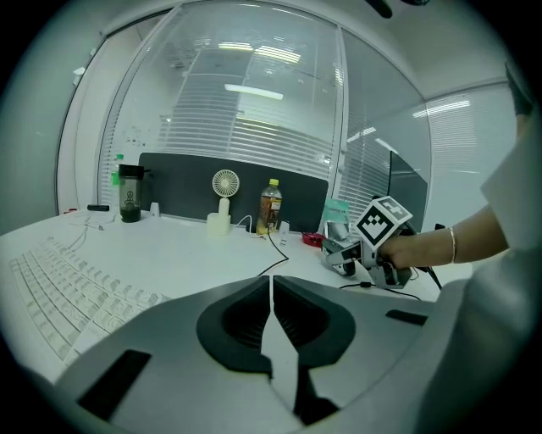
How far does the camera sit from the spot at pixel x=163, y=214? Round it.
17 inches
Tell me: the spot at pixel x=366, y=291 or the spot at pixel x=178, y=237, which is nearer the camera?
The spot at pixel x=366, y=291
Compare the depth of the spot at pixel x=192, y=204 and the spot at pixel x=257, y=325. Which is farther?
The spot at pixel x=192, y=204
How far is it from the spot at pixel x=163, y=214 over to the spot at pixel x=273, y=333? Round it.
22 inches
